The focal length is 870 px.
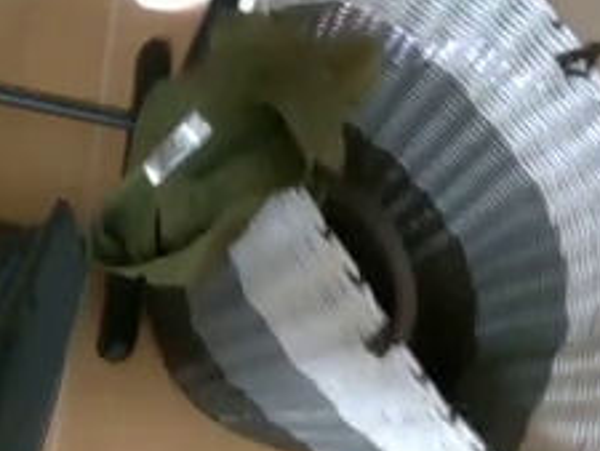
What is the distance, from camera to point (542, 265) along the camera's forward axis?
0.790 m

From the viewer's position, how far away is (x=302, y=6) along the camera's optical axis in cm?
74.0

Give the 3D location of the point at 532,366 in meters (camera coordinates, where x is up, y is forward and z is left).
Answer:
(-0.128, 0.766, -0.211)

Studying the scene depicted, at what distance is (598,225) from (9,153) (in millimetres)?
571

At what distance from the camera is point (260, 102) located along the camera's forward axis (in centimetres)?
48.0

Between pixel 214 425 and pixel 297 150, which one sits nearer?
pixel 297 150

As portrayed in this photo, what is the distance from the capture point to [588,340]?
0.712 meters

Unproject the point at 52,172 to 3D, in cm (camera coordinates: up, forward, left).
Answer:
(5.3, 89.3, 25.0)

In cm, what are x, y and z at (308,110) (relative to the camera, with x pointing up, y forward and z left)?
(6.2, 47.7, -0.6)

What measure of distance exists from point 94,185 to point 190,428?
10.62 inches

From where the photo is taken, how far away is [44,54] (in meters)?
0.913

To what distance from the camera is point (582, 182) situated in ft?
2.382

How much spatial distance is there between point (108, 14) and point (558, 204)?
515 millimetres

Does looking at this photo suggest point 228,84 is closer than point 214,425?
Yes

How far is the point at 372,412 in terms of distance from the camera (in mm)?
578

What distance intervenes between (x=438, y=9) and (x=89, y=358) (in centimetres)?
47.6

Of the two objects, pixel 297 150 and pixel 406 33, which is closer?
pixel 297 150

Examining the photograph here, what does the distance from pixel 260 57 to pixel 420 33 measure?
0.923ft

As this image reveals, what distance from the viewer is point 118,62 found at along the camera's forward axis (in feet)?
3.089

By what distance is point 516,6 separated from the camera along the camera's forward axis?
67.0cm
